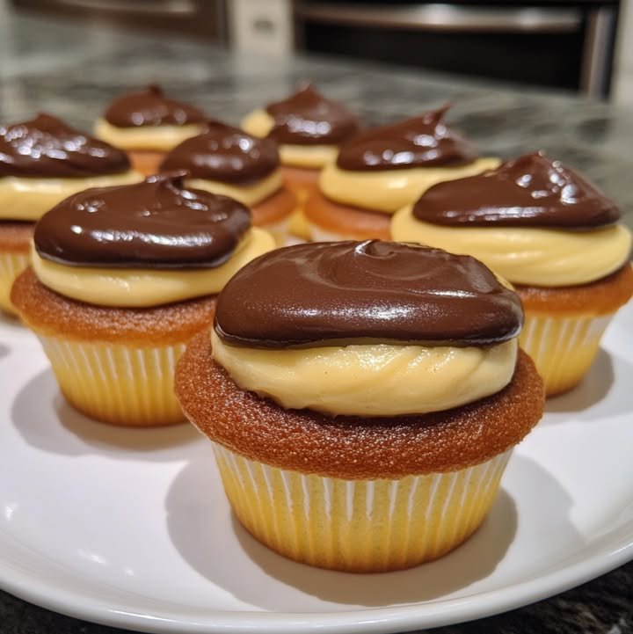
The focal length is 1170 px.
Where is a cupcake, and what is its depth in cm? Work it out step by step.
Pixel: (362, 399)
Edges: (188, 415), (542, 383)
Span in the image = √((542 − 188)² + (415 − 383)²) = 355 px
Physical span ≈ 7.0 cm
Distance from the camera = focal length × physical span / span in the image = 1170 × 7.0 / 355 = 23.1 cm
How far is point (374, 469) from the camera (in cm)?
22.5
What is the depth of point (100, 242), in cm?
27.0
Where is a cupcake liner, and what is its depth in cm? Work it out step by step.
Pixel: (359, 512)
Edges: (232, 506), (485, 514)
Span in the image = √((485 − 232)² + (514 − 506)²) = 253 px
Physical span ≈ 5.2 cm
Distance from the camera = focal length × physical span / span in the image = 1170 × 5.2 / 253 = 24.0 cm
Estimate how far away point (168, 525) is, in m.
0.256
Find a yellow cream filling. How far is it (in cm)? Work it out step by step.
Pixel: (369, 375)
Edges: (214, 356), (509, 377)
Span in the image = √((509 − 214)² + (377 − 356)²) = 296 px
Physical span ≈ 5.7 cm
Distance from the camera = focal length × physical span / span in the image = 1170 × 5.7 / 296 = 22.5 cm
